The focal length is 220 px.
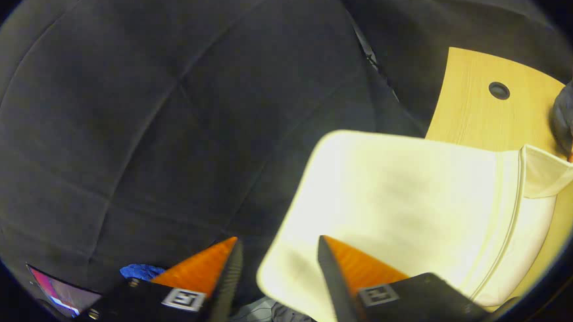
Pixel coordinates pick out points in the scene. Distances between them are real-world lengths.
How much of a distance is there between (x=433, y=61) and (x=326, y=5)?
1.324 feet

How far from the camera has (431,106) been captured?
73.7 cm

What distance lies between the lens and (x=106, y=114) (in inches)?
12.82

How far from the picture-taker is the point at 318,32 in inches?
20.30

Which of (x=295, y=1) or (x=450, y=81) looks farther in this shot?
(x=295, y=1)

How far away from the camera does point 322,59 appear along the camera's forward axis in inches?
22.51

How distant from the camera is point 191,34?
35.5cm

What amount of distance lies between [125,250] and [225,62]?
67.1 cm

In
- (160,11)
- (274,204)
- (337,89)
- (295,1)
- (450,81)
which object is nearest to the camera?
(160,11)

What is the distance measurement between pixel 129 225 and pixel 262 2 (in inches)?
29.65

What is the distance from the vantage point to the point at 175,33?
334 mm

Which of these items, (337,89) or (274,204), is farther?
(274,204)

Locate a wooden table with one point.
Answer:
(475,106)

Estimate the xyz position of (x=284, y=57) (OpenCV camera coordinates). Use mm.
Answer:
(-3, -311, 506)

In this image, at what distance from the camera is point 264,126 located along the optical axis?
57.7cm

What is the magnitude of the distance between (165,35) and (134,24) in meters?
0.084

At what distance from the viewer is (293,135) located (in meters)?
0.649

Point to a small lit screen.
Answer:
(61, 292)

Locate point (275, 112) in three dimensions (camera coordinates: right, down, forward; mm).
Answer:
(-28, -152, 578)

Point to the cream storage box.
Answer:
(417, 211)
